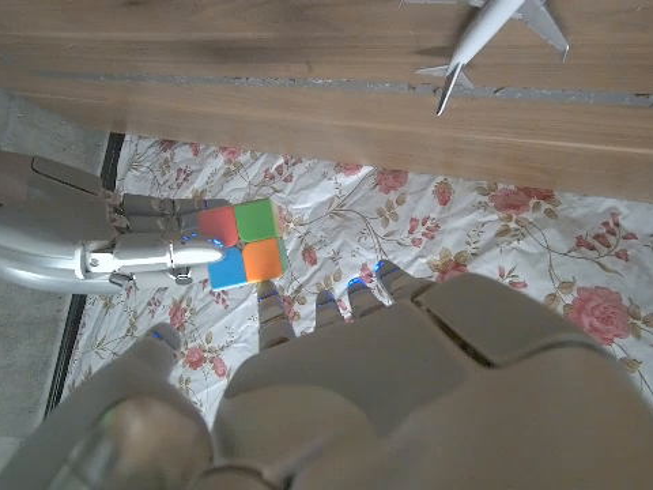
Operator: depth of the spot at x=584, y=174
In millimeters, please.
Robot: 446
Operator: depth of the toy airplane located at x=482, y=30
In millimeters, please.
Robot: 220
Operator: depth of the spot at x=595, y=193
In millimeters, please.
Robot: 498
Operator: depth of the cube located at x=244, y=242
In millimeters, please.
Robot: 199
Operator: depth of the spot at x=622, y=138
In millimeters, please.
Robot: 343
